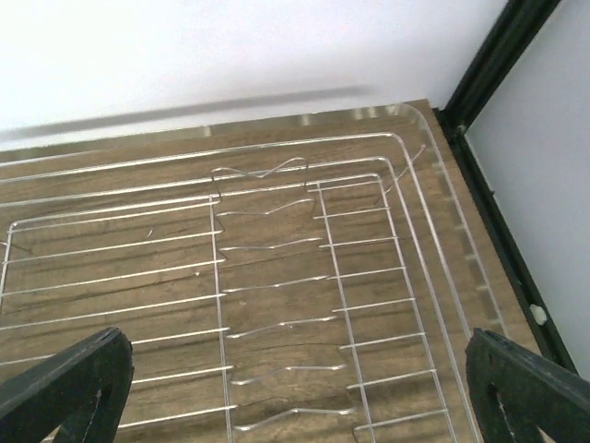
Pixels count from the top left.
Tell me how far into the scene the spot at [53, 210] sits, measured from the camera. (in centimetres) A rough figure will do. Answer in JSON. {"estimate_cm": 38}
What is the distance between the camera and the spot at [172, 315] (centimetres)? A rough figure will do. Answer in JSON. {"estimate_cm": 34}
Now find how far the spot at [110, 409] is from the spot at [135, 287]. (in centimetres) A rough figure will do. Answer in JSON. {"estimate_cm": 28}
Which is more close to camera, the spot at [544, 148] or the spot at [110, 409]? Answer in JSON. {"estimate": "spot at [110, 409]"}
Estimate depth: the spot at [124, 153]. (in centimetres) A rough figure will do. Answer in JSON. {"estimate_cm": 41}
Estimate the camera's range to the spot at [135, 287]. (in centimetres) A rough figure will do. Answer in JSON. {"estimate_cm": 35}
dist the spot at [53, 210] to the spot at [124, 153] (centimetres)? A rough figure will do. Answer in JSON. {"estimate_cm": 10}
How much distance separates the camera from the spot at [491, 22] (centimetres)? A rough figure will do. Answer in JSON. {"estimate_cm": 36}
